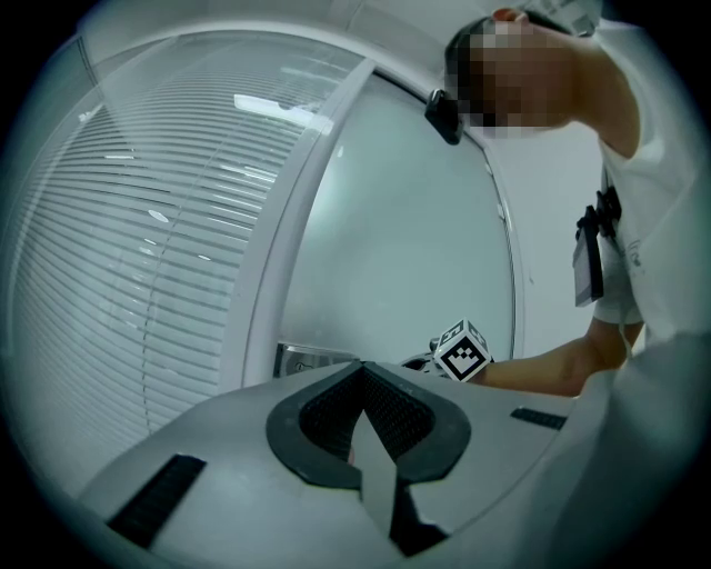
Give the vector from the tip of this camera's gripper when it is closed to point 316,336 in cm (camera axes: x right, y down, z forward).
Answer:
(-8.1, 4.3, 18.0)

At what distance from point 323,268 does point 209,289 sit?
0.638ft

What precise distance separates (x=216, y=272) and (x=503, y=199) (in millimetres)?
1163

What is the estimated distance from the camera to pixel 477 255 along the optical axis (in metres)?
0.513

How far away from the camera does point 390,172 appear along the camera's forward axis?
1.334 ft

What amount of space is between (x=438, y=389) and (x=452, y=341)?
0.606 feet

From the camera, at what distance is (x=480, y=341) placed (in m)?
0.214

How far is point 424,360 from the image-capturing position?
288 millimetres

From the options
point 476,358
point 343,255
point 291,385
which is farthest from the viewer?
point 343,255

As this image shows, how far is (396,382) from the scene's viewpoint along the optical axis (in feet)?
0.245

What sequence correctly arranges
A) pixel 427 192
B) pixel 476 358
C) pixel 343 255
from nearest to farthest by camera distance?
pixel 476 358 → pixel 343 255 → pixel 427 192

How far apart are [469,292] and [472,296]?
2.1cm

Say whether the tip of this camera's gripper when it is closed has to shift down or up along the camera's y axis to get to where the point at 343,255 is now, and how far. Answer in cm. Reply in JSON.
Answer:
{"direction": "up", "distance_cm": 10.8}

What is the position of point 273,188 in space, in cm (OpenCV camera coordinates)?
(-13.5, -15.4, 23.7)

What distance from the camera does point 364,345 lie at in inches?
12.81

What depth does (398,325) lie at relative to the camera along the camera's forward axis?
362mm

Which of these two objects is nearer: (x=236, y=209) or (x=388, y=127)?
(x=236, y=209)

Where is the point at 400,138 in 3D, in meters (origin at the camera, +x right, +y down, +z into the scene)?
(0.146, -0.483, 0.449)

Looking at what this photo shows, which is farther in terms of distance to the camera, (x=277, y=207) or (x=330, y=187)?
(x=330, y=187)

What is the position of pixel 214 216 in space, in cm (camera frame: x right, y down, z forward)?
(-22.4, -10.5, 20.9)

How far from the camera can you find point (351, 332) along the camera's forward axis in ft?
1.038

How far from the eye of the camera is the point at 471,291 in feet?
1.562

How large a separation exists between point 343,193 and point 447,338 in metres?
0.351

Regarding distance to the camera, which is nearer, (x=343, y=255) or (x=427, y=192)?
(x=343, y=255)

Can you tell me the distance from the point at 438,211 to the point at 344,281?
371mm

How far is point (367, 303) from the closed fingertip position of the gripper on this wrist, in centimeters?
22.7

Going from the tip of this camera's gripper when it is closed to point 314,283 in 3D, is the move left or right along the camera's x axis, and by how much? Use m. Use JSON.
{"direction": "left", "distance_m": 0.085}
